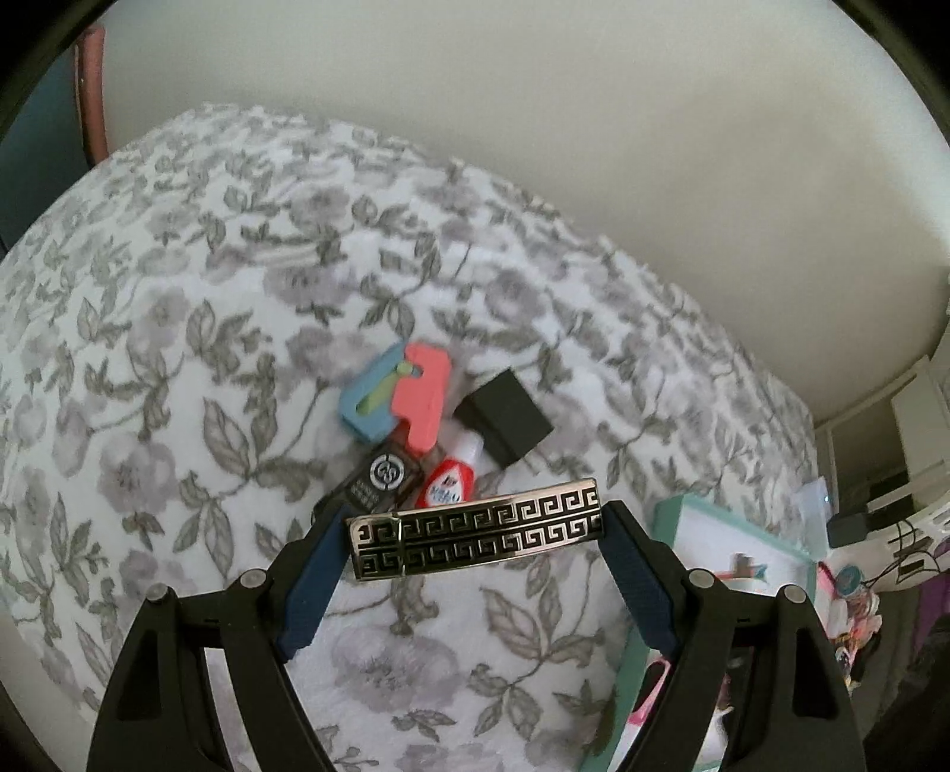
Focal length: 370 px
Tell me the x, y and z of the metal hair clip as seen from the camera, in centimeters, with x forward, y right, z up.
(10.3, 0.1, -3.8)

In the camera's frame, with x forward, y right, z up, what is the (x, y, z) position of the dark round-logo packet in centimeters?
(17.9, -4.8, -3.5)

